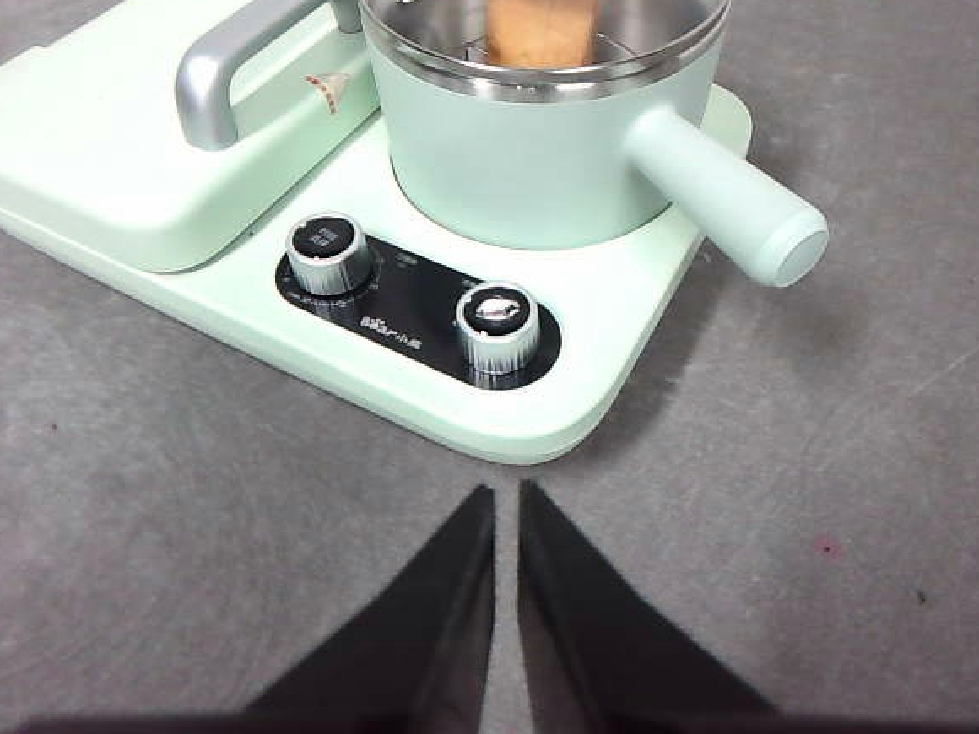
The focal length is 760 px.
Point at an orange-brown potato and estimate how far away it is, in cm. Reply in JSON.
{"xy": [542, 14], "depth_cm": 32.1}
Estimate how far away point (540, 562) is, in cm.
9.3
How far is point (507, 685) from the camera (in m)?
0.283
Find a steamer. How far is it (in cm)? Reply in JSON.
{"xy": [532, 144], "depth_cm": 30.2}
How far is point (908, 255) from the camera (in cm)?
41.5
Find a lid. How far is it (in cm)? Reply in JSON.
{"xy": [625, 0], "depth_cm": 36.8}
